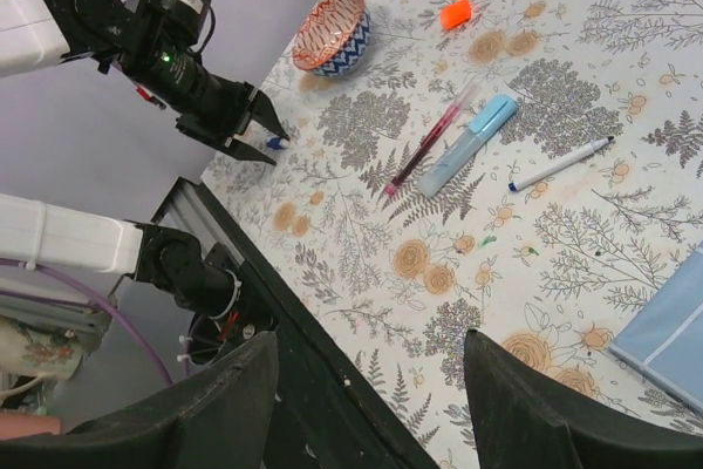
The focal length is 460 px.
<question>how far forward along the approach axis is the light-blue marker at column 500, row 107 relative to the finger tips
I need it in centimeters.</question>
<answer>I'd say 31 centimeters.</answer>
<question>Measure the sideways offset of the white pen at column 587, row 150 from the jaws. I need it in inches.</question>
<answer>My estimate is 7 inches right.</answer>
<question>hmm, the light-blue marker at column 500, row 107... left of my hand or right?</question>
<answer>Right for the light-blue marker at column 500, row 107.</answer>
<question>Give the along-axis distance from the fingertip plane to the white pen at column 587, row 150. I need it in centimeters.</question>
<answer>Something like 23 centimeters.</answer>
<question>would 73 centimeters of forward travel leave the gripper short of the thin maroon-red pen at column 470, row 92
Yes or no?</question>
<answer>No.</answer>
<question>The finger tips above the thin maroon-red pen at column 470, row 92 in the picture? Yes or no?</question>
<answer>No.</answer>
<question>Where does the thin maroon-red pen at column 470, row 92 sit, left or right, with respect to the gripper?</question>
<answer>Right, judging by the image.</answer>
